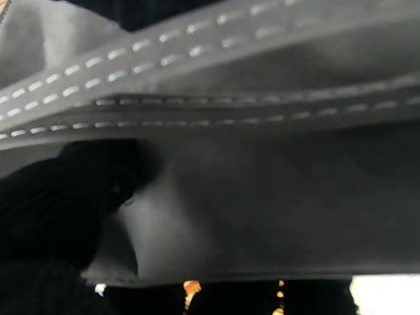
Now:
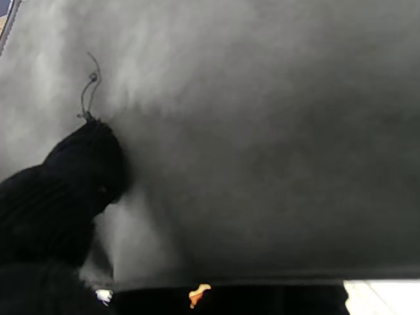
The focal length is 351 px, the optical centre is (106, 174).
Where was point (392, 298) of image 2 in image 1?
out of view
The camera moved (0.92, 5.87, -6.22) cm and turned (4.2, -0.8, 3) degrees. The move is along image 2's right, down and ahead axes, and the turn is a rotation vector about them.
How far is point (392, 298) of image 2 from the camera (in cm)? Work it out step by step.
In image 1: out of view, so can't triangulate
Depth ≈ 35.6 cm
